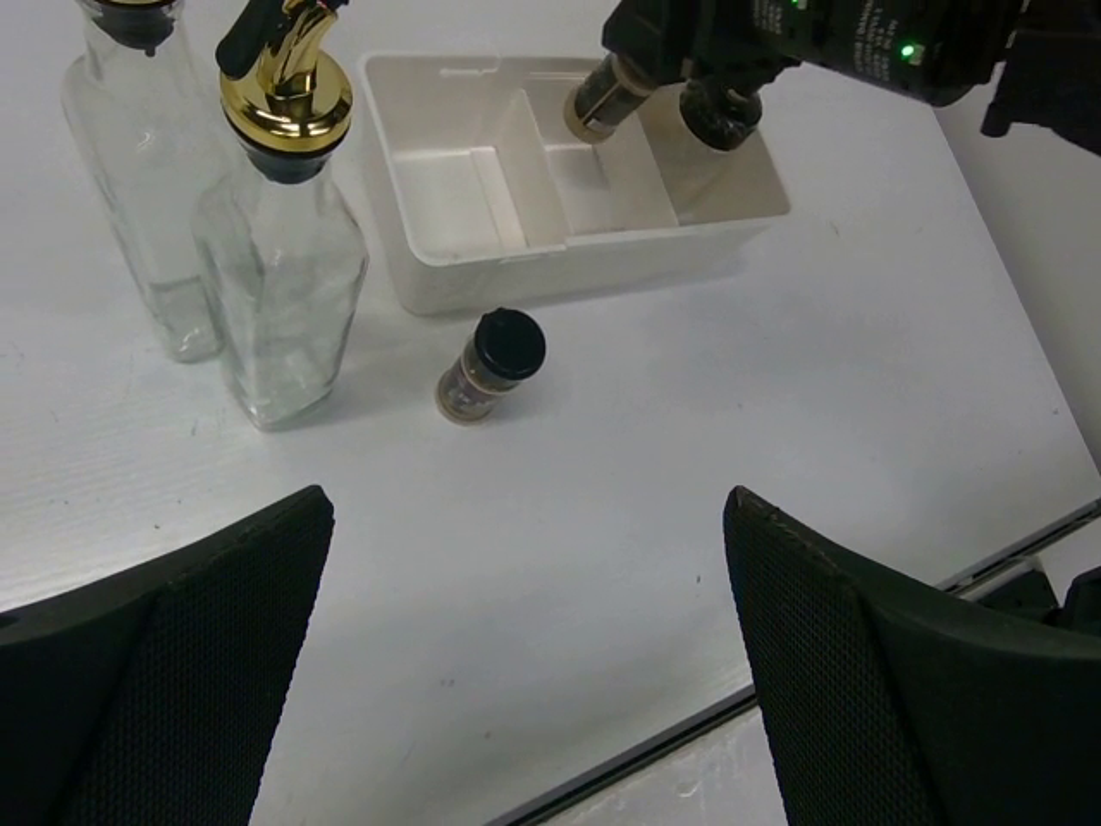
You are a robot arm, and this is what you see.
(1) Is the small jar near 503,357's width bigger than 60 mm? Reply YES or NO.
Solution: NO
